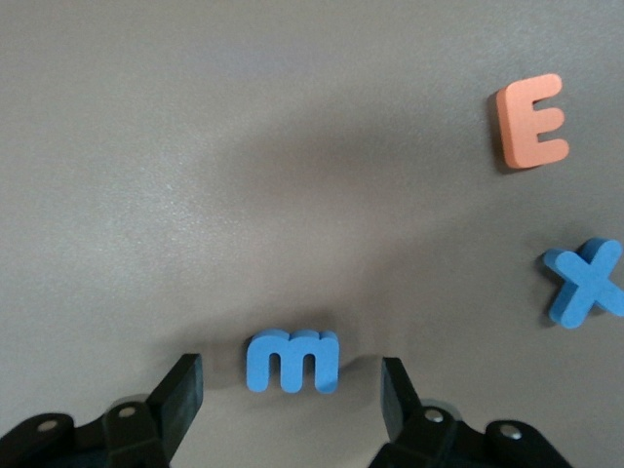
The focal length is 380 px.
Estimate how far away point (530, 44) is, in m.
0.141
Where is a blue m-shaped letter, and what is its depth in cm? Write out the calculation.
Location: (292, 362)
Endpoints: (246, 361), (338, 361)
Size in pixels = 338 - 246 = 92 px
True size ≈ 3.7 cm
Distance = focal length × true size / size in pixels = 380 × 3.7 / 92 = 15.3 cm
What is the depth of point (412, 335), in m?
0.157
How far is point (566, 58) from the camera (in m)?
0.142
